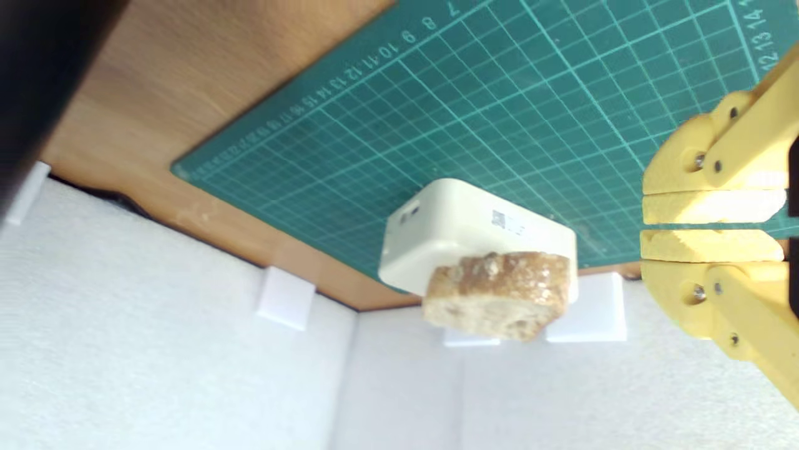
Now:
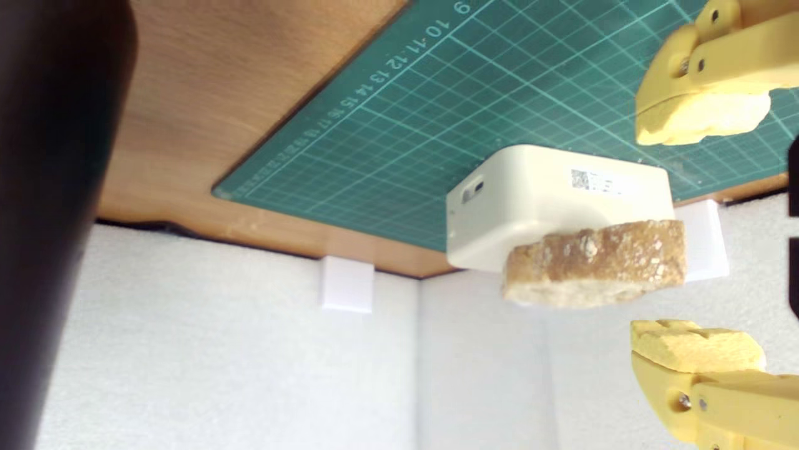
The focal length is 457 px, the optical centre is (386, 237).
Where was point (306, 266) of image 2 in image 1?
[249, 271]
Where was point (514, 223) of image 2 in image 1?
[436, 241]
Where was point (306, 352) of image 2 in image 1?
[228, 354]
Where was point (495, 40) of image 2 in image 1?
[434, 73]
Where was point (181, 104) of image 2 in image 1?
[161, 71]
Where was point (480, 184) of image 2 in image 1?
[416, 208]
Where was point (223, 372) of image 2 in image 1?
[139, 353]
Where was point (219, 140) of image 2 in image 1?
[188, 115]
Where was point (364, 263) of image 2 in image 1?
[306, 282]
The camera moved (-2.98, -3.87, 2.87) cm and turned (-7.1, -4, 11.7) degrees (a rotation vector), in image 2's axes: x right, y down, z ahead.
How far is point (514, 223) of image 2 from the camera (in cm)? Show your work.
Same point in image 1: (436, 241)
Lens distortion: small
Corrected for the turn = (436, 241) rotated by (7.1, 4, -11.7) degrees = (463, 171)
Shift in y = 171 − 223 = -52 px
Pixels from centre = 171 − 237 = -66 px
Depth = (focal length × move down − pixels from centre × move ahead) / shift = (457 × (-3.87) − (-66) × 2.87) / (-52) = (-1768.59 − (-189.42)) / (-52) = -1579.17 / (-52) = 30.4 cm
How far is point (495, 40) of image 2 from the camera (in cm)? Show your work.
Same point in image 1: (434, 73)
Lens distortion: small
Corrected for the turn = (434, 73) rotated by (7.1, 4, -11.7) degrees = (427, -6)
Shift in x = 427 − 495 = -68 px
Pixels from centre = 427 − 386 = 41 px
Depth = (focal length × move right − pixels from centre × move ahead) / shift = (457 × (-2.98) − 41 × 2.87) / (-68) = (-1361.86 − 117.67) / (-68) = -1479.53 / (-68) = 21.8 cm
